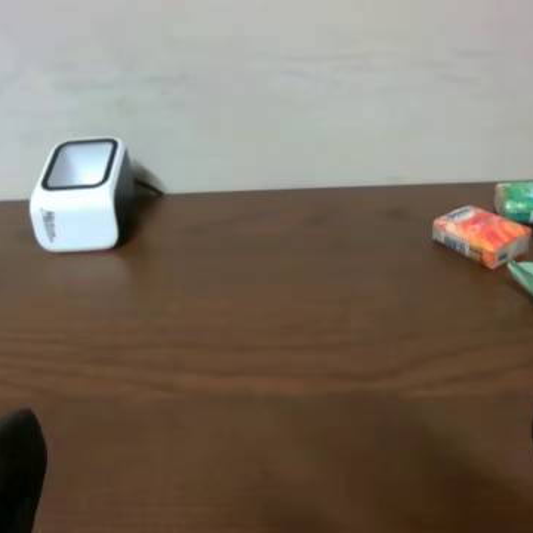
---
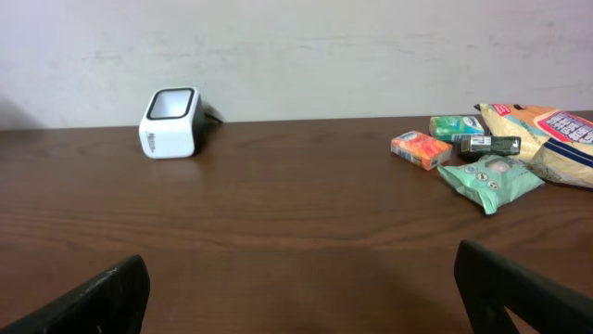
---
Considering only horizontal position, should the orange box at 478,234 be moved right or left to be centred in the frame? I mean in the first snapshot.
left
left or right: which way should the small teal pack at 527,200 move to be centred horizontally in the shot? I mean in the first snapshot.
left
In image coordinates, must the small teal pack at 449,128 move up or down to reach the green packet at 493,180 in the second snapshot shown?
down
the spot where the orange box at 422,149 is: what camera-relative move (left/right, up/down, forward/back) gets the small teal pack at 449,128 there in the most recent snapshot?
6.3 centimetres left, 3.6 centimetres down, 4.7 centimetres back
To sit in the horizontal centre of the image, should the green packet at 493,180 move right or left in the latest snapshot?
left
